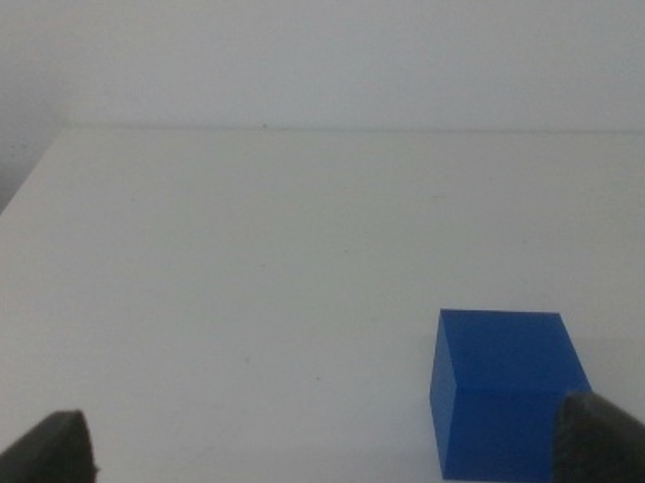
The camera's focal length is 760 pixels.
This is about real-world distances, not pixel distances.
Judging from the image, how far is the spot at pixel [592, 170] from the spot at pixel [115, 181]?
Somewhere around 0.352 m.
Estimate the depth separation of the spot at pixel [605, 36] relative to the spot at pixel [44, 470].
Close to 0.492 m.
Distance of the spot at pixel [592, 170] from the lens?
It's roughly 0.574 m from the lens.
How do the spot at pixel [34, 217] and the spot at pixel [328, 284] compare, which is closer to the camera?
The spot at pixel [328, 284] is in front.
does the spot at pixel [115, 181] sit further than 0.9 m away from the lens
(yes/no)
no
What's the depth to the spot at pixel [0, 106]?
Roughly 0.622 m.
